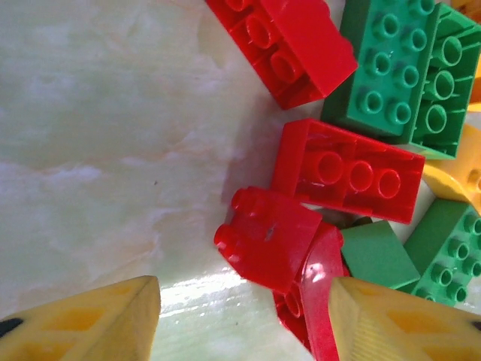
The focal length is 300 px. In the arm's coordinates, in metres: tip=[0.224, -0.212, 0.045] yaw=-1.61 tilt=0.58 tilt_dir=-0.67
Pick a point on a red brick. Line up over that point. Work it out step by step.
Red brick: pixel (266, 237)
Going straight down, the gripper lands at: (236, 265)
Error right in the image ≈ 0.010 m
Error up in the image ≈ 0.009 m
Image right, in the arm's axes = (cos(yaw), sin(yaw)) = (cos(-1.61), sin(-1.61)) = (-0.039, -0.999)
Image up, in the arm's axes = (-sin(yaw), cos(yaw)) = (0.999, -0.039)
Move = error right · image right + error up · image up = 0.010 · (-0.039, -0.999) + 0.009 · (0.999, -0.039) = (0.009, -0.010) m
Target = tip + move = (0.224, -0.212) + (0.009, -0.010) = (0.233, -0.222) m
Distance to move = √(0.009² + (-0.010)²) = 0.013 m
Lined up before moving (within 0.02 m)? 0.013 < 0.02, so yes
